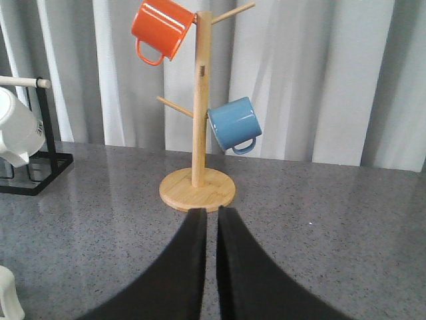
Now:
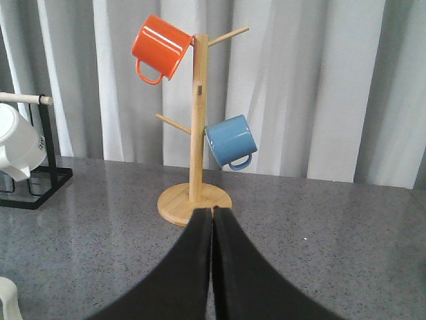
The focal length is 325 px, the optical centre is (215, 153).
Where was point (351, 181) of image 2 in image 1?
[357, 165]
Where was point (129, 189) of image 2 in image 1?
[131, 174]
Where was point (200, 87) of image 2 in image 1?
[202, 67]
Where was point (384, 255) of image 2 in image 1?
[391, 239]
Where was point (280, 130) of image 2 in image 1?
[285, 113]
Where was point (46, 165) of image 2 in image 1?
[46, 150]
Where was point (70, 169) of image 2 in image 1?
[71, 155]
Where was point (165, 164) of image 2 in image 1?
[167, 148]
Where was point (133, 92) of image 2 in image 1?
[133, 75]
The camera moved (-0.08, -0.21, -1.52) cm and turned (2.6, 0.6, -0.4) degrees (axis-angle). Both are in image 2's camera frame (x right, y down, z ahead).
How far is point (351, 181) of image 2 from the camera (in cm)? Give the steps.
In image 1: (357, 165)
Lens distortion: small
Corrected for the turn = (357, 165) rotated by (-2.6, -0.6, 0.4) degrees = (353, 181)
Parallax in x = 353 − 351 = 2 px, too small to triangulate
Depth ≈ 68.9 cm
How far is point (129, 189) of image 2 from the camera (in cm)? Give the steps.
In image 1: (131, 174)
Lens distortion: small
Corrected for the turn = (131, 174) rotated by (-2.6, -0.6, 0.4) degrees = (127, 188)
Parallax in x = 127 − 129 = -2 px, too small to triangulate
Depth ≈ 62.4 cm
